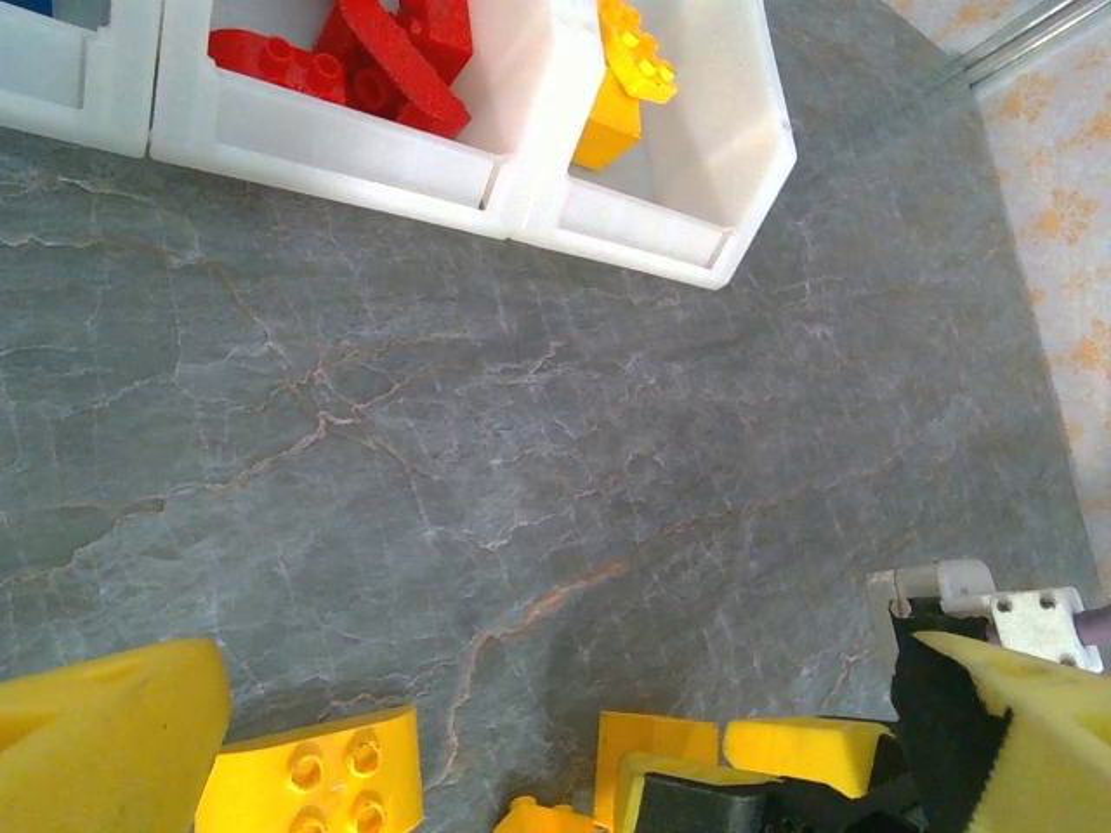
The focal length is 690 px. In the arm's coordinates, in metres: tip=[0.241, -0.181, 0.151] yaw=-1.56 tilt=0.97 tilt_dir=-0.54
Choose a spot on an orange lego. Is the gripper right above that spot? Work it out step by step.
Orange lego: at (344, 776)
Spot straight below the gripper: (274, 660)
Gap right in the picture ≈ 0.017 m
Gap up in the picture ≈ -0.030 m
Picture right, in the arm's axes = (cos(yaw), sin(yaw)) = (cos(-1.56), sin(-1.56)) = (0.011, -1.000)
Picture up, in the arm's axes = (-sin(yaw), cos(yaw)) = (1.000, 0.011)
Move = gap right × picture right + gap up × picture up = 0.017 × (0.011, -1.000) + (-0.030) × (1.000, 0.011) = (-0.030, -0.017) m
New position = tip + move = (0.241, -0.181) + (-0.030, -0.017) = (0.211, -0.198) m
Distance to move = √((-0.030)² + (-0.017)²) = 0.034 m
Lined up (within 0.02 m)? 0.034 ≥ 0.02, so no
